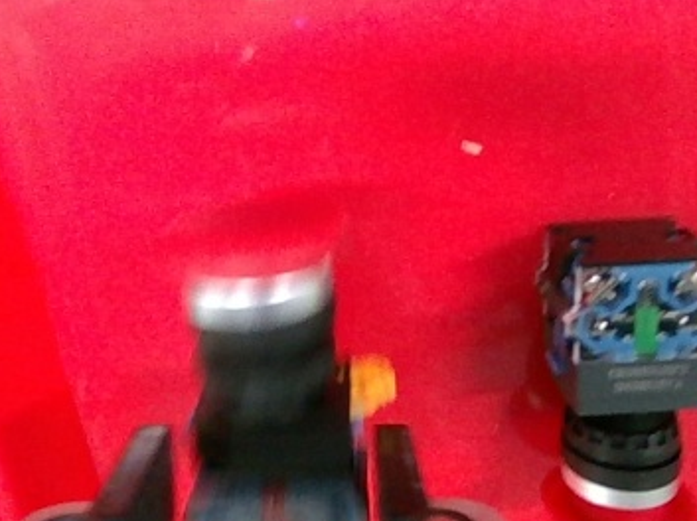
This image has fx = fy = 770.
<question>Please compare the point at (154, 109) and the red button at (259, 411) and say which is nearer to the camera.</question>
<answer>The red button at (259, 411)</answer>
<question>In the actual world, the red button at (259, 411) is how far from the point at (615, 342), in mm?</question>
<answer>86 mm</answer>
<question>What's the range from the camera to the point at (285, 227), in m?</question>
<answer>0.191 m</answer>
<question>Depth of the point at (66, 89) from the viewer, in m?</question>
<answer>0.176 m</answer>
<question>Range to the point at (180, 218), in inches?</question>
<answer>7.4 in</answer>
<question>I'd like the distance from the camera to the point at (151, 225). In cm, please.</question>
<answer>18.9 cm</answer>
